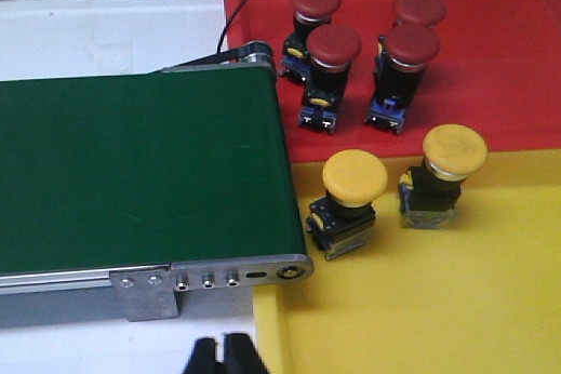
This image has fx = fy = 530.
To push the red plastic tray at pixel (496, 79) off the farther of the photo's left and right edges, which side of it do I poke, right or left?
Right

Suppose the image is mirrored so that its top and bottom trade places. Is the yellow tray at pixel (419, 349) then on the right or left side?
Right

